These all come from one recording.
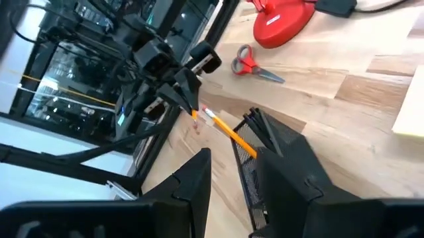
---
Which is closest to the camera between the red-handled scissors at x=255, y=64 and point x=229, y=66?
The red-handled scissors at x=255, y=64
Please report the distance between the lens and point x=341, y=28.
33.4cm
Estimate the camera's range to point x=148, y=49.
39.1cm
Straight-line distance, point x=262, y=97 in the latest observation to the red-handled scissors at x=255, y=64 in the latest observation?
9.1cm
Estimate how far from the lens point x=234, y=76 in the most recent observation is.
52.9cm
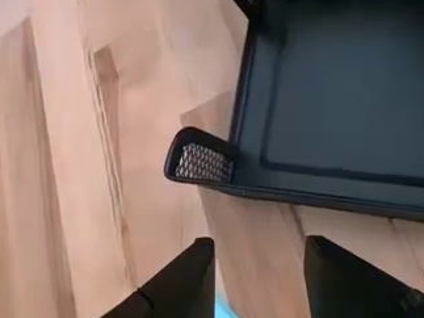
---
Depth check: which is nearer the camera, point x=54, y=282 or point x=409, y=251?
Point x=409, y=251
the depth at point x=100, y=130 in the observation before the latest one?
343.9cm
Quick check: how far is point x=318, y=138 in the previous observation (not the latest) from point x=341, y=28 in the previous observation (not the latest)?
18.3cm
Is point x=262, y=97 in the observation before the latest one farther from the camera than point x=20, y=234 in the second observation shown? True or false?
True
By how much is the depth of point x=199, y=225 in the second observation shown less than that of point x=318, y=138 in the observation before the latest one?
9.4cm
